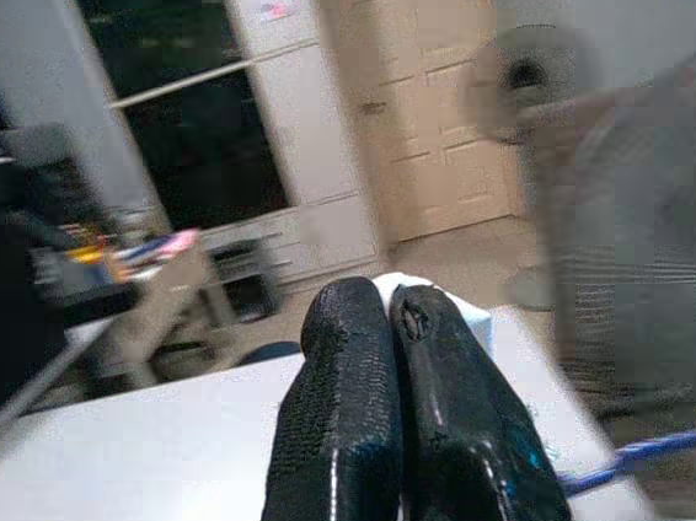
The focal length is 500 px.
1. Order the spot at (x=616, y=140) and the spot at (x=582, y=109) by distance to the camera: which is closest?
The spot at (x=616, y=140).
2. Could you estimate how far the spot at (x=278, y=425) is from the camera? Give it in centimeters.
About 6.5 cm.
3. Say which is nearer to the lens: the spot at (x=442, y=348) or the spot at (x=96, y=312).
The spot at (x=442, y=348).
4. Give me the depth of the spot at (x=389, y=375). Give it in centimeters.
About 6.6 cm.
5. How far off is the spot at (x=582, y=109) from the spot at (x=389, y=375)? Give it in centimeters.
About 79.1 cm.
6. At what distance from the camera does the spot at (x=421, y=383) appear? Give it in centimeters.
About 6.5 cm.
